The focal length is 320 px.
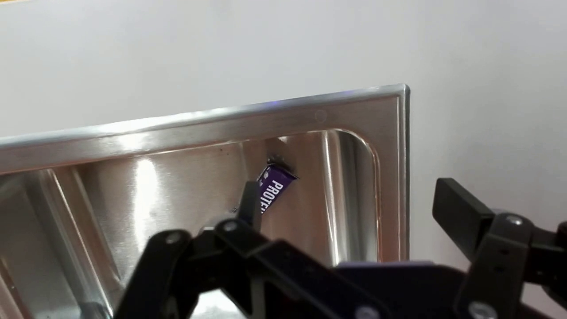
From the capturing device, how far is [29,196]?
15.32 inches

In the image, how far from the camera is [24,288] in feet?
1.278

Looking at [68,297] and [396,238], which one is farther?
[68,297]

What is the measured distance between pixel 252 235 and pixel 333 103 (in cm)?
22.0

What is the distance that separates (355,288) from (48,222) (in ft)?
1.522

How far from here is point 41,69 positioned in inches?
11.45

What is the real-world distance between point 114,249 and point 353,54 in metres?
0.400

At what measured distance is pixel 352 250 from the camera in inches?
17.31

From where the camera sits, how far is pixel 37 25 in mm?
278

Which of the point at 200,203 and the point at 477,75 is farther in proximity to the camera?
the point at 200,203

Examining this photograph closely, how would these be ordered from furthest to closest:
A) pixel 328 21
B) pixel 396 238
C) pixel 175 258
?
1. pixel 396 238
2. pixel 328 21
3. pixel 175 258

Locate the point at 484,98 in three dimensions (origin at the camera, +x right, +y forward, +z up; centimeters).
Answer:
(19.3, 31.4, 6.0)

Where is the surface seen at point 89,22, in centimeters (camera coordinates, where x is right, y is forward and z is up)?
(-16.8, 27.9, 11.8)

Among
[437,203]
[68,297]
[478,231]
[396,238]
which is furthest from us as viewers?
[68,297]

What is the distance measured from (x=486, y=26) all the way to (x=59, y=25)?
14.70 inches

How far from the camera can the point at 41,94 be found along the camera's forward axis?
0.299 m

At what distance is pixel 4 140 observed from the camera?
1.023 feet

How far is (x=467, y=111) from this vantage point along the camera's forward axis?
1.046ft

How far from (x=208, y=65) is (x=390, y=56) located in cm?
16.6

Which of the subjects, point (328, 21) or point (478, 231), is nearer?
point (478, 231)

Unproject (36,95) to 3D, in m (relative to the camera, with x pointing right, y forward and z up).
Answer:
(-0.228, 0.299, 0.060)

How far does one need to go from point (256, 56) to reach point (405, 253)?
0.275m

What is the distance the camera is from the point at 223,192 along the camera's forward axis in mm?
423
